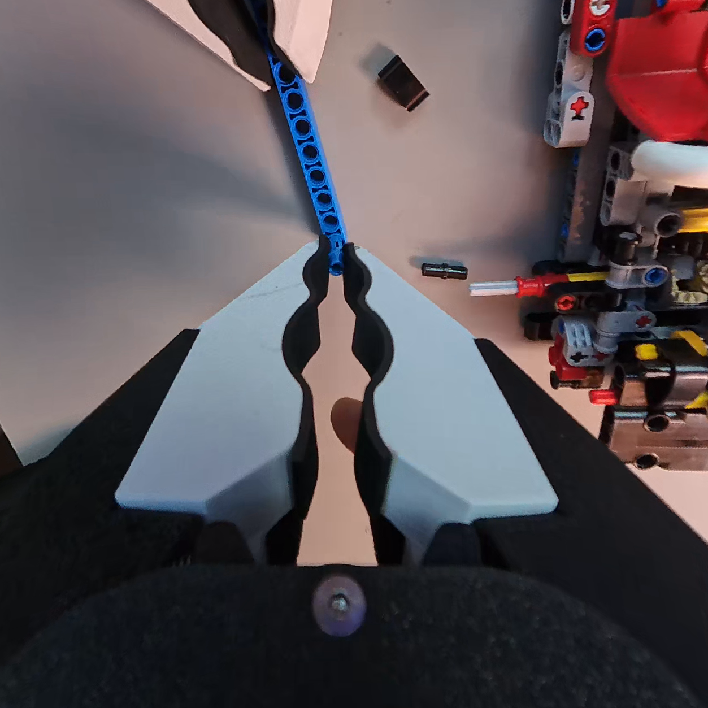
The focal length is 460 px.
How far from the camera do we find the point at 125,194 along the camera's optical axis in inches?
6.12

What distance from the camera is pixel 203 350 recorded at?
0.296ft

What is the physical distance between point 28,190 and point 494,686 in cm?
19.3

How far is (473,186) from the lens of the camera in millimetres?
149

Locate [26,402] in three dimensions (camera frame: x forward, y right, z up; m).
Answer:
(0.218, -0.157, -0.021)

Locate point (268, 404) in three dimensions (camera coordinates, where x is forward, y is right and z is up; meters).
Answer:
(0.080, -0.015, -0.008)

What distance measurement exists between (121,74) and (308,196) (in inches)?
2.79

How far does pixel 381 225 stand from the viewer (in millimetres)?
159

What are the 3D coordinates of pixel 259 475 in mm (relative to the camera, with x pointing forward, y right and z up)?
(70, -14, -17)

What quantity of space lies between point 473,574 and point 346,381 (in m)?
0.15

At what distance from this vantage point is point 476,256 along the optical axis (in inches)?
6.47

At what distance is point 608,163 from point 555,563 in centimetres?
11.8

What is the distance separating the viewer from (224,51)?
0.10 metres

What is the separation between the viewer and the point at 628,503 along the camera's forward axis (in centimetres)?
6.9

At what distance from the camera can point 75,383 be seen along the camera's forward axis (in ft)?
0.69

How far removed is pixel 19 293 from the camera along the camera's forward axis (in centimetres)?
18.2
